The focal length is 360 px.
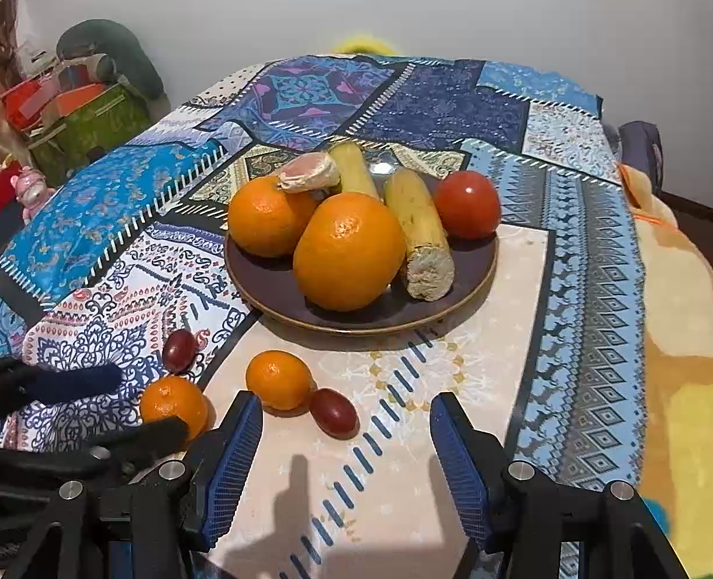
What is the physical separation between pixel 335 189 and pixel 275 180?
0.145 ft

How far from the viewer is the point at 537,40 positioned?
91.9 cm

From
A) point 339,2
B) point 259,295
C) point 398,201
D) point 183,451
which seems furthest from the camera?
point 339,2

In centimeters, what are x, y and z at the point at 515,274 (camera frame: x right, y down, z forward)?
(10.9, -1.2, 23.1)

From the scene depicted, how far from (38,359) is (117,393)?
9.0cm

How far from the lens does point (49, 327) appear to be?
0.207 m

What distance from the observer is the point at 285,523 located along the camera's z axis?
0.135 metres

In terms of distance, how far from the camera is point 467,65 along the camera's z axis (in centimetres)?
48.7

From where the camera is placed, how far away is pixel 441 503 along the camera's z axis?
0.142 metres

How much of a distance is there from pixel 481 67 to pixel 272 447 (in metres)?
0.578

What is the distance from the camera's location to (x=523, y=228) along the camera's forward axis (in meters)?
0.266

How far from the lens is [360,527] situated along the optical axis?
0.134m

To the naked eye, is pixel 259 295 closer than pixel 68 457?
No

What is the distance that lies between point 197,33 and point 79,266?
1326 mm

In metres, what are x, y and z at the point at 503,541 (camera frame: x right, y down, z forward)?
(0.032, 0.053, 0.059)

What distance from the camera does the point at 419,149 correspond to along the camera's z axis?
1.225 ft

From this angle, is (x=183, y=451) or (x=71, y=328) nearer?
(x=183, y=451)
